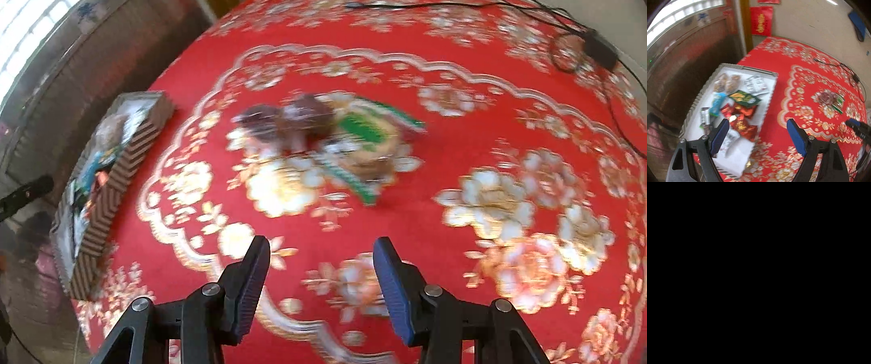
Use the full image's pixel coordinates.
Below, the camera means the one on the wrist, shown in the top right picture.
Operator: Is it the case that the point at (691, 137) lies farther from the camera than the dark wooden door located at (689, 59)?
Options: No | Yes
Robot: No
Operator: Please tell me the depth of the point at (716, 118) as seen from the camera.
Options: 22.9 cm | 6.1 cm | 11.8 cm
Robot: 22.9 cm
Operator: Which of the point at (797, 112) and the point at (772, 62) is the camera farther from?
Options: the point at (772, 62) | the point at (797, 112)
Robot: the point at (772, 62)
Operator: i need the depth for the point at (827, 113)
Options: 8.7 cm | 13.9 cm | 22.2 cm | 5.4 cm
Robot: 22.2 cm
Operator: Please report the distance between the lens and the point at (790, 94).
Options: 13.7 cm | 26.6 cm
Robot: 26.6 cm
Operator: Give me the depth of the point at (712, 87).
Options: 28.7 cm | 8.3 cm | 53.6 cm | 15.4 cm
Robot: 28.7 cm
Operator: Distance from the point at (827, 113) to the dark wooden door located at (689, 59)?
Options: 32.4 cm | 61.6 cm | 17.1 cm
Robot: 61.6 cm
